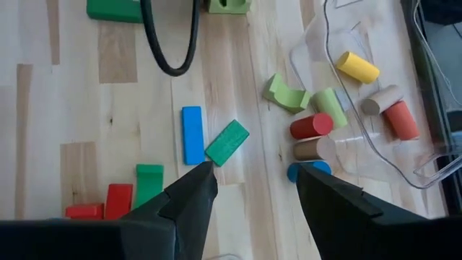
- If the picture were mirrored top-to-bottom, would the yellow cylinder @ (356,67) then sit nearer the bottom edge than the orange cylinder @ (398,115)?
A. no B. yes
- B. yes
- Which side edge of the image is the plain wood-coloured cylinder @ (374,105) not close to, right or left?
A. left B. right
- A. left
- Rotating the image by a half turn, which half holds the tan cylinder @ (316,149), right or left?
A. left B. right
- A. left
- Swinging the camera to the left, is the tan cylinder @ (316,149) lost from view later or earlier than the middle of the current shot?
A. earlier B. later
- A. earlier
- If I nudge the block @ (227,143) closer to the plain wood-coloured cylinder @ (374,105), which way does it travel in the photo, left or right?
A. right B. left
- A. right
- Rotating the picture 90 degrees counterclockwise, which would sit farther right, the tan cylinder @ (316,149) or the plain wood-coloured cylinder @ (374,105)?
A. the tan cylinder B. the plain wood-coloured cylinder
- A. the tan cylinder
